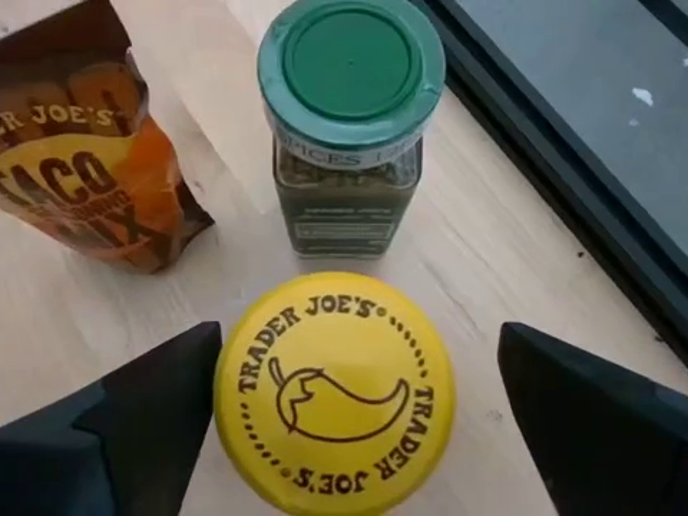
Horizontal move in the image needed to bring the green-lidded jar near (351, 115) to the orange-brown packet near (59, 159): left.
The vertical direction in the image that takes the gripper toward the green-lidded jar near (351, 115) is up.
